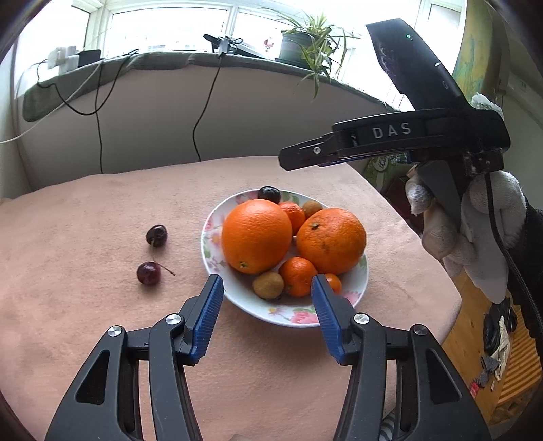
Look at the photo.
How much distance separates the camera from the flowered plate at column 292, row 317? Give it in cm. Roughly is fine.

That's 16 cm.

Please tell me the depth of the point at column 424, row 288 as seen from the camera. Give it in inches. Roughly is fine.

Depth: 9 in.

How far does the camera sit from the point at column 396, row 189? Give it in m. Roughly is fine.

Estimated at 0.73 m.

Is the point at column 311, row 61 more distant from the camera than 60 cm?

no

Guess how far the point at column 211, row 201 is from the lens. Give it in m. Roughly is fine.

0.28 m, roughly.

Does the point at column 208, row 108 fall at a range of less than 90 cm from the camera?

yes

